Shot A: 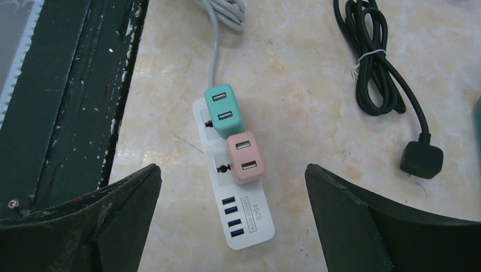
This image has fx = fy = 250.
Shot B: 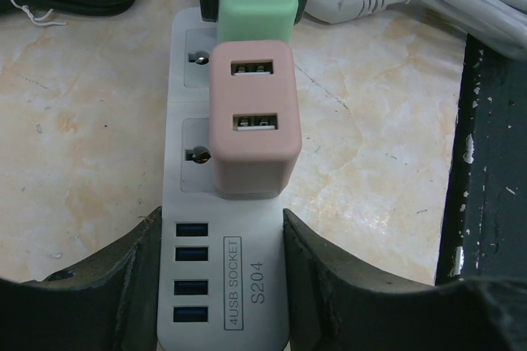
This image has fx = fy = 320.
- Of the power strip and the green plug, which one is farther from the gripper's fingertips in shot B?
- the green plug
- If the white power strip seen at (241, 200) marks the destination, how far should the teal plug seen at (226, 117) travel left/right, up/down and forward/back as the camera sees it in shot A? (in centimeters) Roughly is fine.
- right: 1 centimeter, then down: 8 centimeters, then forward: 2 centimeters
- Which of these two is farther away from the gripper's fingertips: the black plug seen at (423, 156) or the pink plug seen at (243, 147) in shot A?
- the black plug
